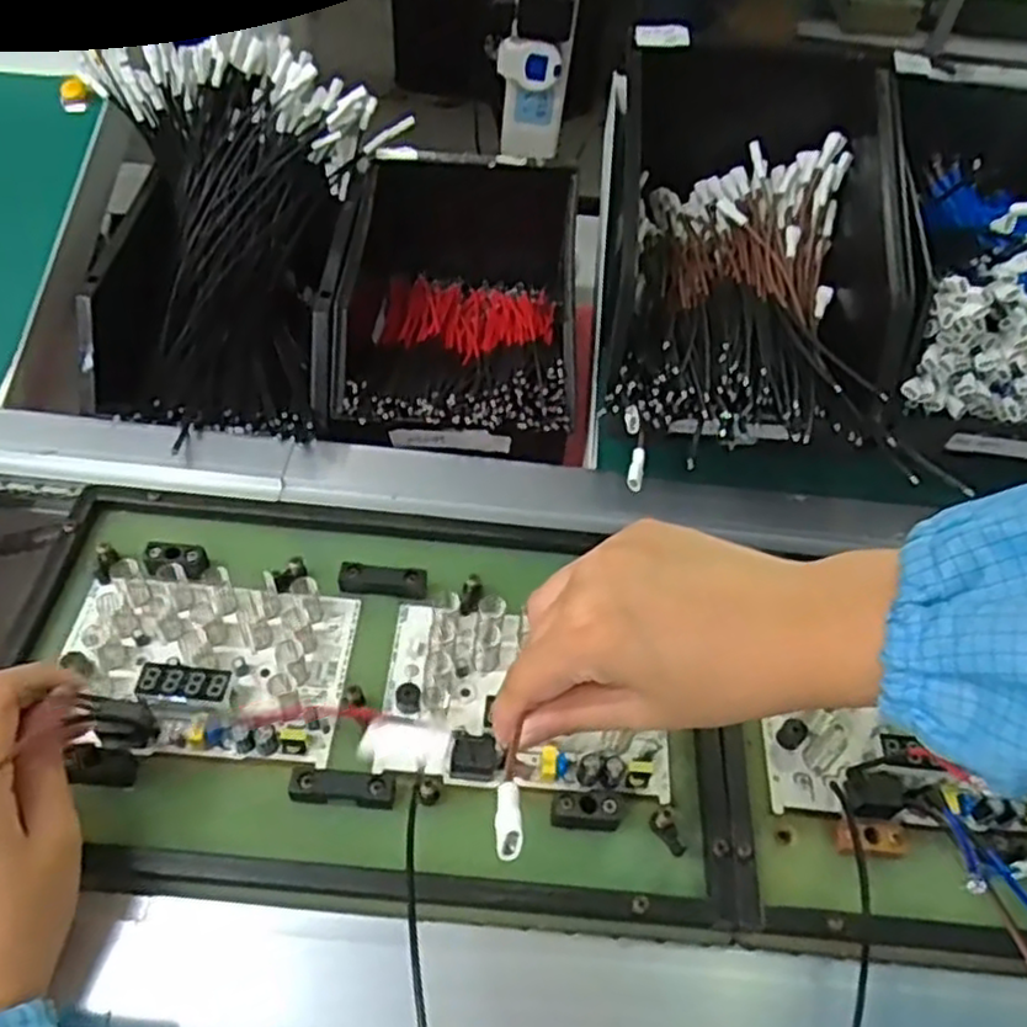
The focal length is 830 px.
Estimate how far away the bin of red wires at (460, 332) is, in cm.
61.0
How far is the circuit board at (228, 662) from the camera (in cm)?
40.2
